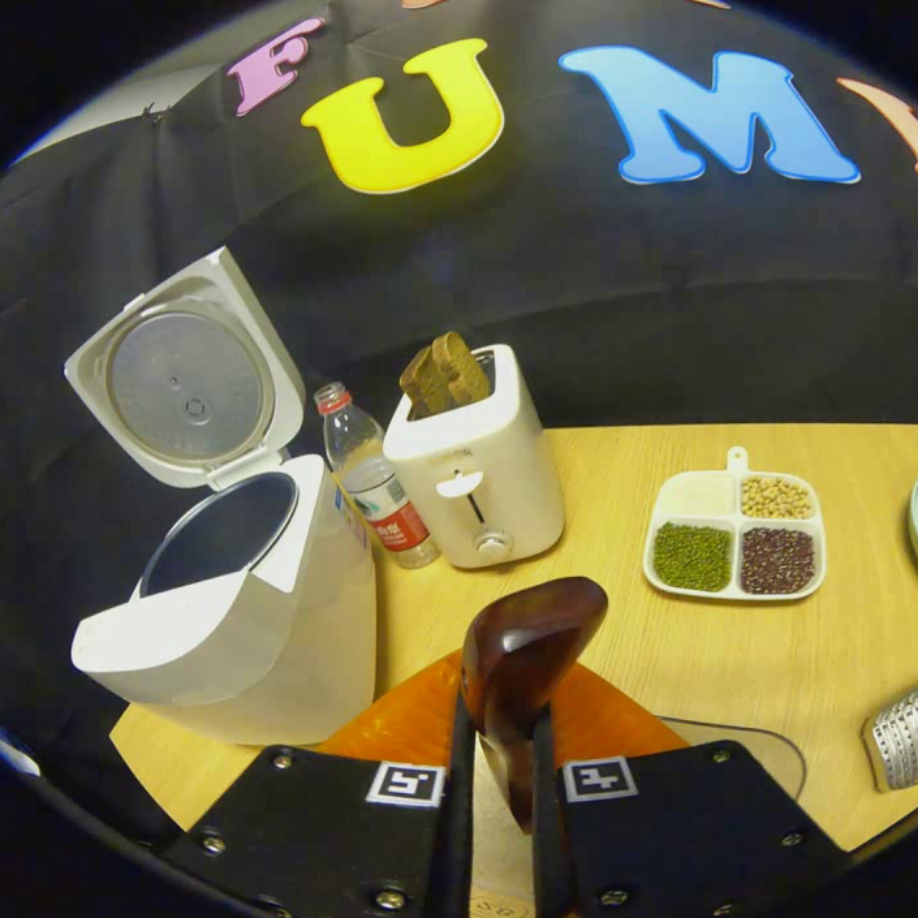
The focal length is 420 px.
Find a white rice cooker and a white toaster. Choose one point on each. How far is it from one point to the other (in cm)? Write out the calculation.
White rice cooker: at (248, 638), depth ≈ 19.2 cm
White toaster: at (475, 469), depth ≈ 32.8 cm
Offset across the image ≈ 16.8 cm
Depth offset = 32.8 - 19.2 = 13.6 cm
Total distance = √(offset across the image² + depth offset²) = √(16.8² + 13.6²) = 21.6 cm
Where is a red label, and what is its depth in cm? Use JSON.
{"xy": [400, 529], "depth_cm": 40.4}
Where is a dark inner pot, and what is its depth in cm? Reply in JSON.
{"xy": [222, 534], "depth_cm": 37.1}
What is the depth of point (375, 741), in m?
0.08
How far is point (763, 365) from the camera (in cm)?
45.8
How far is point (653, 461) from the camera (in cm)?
45.6
